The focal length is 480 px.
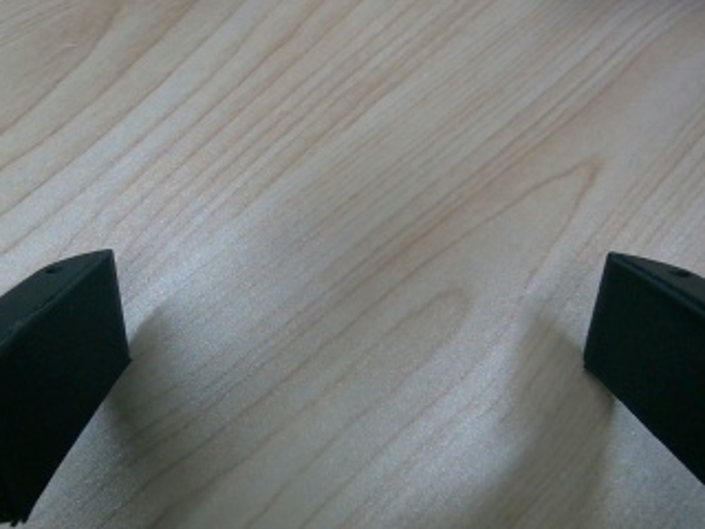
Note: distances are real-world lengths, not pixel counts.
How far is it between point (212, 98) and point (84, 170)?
0.037m

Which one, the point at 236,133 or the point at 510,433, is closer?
the point at 510,433

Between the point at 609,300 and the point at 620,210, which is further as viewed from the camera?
the point at 620,210

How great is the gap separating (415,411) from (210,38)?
4.38 inches

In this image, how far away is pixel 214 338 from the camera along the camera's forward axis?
97 mm

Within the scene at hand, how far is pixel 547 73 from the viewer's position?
5.21 inches

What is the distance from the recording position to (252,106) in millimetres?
122

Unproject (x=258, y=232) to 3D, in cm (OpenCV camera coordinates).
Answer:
(-2.1, -0.7, 10.7)

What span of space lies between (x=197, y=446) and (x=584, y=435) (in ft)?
0.243

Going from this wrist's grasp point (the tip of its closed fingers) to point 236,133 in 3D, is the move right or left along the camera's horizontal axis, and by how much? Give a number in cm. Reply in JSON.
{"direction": "left", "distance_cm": 3.0}

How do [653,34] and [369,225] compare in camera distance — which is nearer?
[369,225]

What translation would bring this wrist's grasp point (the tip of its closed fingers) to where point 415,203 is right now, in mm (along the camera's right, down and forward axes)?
(13, -16, 1)

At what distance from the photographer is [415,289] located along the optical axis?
0.343 ft

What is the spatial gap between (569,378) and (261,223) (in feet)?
0.238

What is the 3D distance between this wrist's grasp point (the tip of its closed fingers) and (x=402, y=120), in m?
0.042

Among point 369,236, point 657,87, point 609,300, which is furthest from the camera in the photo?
point 657,87

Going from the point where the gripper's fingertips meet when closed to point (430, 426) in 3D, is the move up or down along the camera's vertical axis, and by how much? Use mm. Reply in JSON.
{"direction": "down", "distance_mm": 29}

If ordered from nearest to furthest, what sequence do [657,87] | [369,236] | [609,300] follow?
1. [609,300]
2. [369,236]
3. [657,87]

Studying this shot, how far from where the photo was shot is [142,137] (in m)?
0.116

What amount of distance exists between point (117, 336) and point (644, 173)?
12.3cm

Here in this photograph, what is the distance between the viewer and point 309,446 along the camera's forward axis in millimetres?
90

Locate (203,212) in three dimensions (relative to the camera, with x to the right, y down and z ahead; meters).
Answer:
(-0.035, -0.012, 0.109)

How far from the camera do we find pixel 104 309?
7.5cm

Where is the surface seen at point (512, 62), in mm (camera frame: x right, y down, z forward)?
(43, -55, 133)

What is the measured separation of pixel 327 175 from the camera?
115mm

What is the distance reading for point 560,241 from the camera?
0.112 m

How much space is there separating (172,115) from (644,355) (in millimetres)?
113
